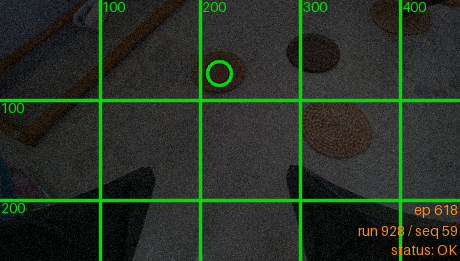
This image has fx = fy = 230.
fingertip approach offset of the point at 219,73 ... 26 cm.
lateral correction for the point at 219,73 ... Left.
